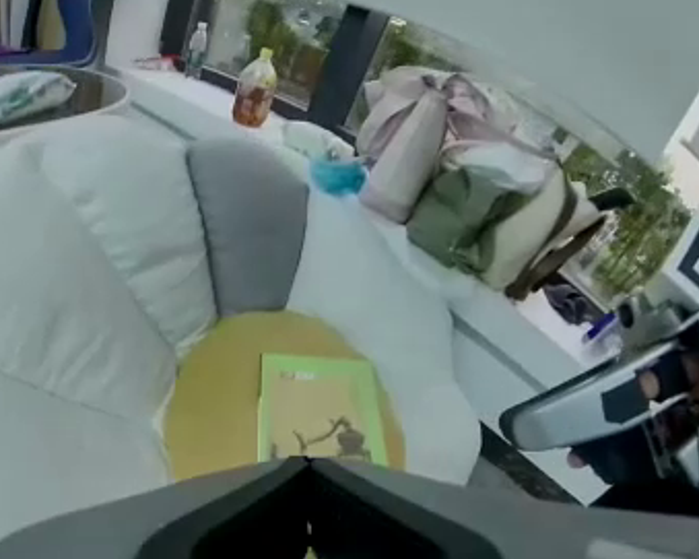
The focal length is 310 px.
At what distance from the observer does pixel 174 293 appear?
413mm

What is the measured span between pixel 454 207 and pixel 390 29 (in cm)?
67.6

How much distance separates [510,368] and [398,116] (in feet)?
1.894

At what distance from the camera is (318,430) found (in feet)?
1.167

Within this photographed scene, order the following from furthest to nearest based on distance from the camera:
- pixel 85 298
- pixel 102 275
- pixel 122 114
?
pixel 122 114, pixel 102 275, pixel 85 298

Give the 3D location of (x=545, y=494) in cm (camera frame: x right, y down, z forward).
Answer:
(56.7, 57.9, 69.8)

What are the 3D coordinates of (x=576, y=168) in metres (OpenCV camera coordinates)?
(0.694, -0.346, 0.846)

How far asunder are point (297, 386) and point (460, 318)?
1.369 ft

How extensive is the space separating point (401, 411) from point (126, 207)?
51.2 centimetres

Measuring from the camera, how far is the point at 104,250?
0.321m

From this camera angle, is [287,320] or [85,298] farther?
[287,320]

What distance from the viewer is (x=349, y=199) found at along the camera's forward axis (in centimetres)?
66.6

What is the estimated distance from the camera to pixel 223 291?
508 millimetres

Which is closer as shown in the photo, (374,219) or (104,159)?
(104,159)

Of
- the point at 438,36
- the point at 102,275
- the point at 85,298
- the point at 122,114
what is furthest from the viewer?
the point at 438,36

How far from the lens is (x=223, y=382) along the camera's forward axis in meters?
0.407

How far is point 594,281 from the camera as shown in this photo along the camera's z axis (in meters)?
0.817

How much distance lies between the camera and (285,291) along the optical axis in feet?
1.911

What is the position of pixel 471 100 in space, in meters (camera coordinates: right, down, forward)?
(0.242, -0.350, 0.564)

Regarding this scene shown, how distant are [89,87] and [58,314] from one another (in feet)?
2.121

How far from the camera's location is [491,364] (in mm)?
666

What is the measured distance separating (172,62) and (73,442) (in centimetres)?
146.0

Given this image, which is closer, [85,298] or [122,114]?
[85,298]
